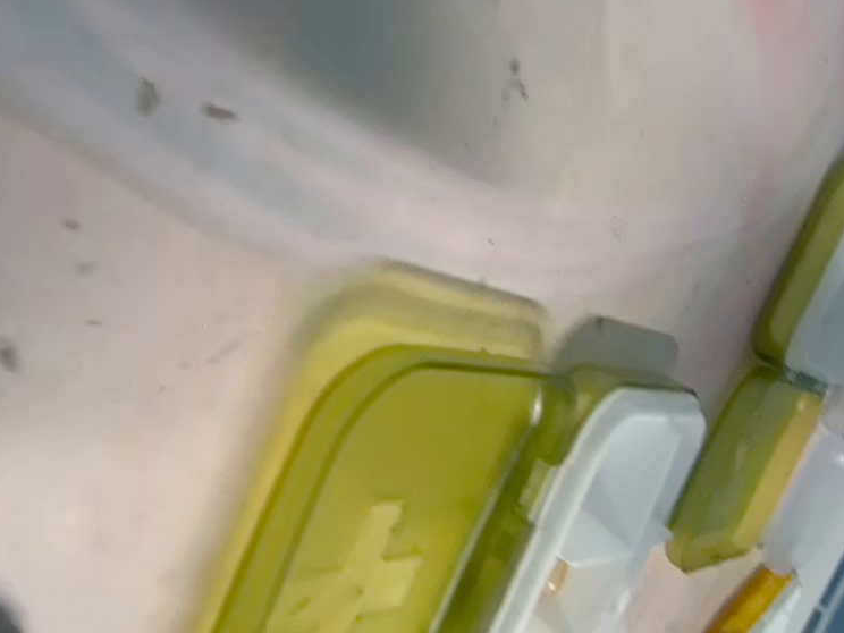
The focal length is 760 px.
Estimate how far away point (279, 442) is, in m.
0.113
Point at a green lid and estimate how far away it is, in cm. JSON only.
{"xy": [767, 422], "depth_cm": 27.1}
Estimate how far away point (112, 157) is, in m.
0.080
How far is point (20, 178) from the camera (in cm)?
7.5
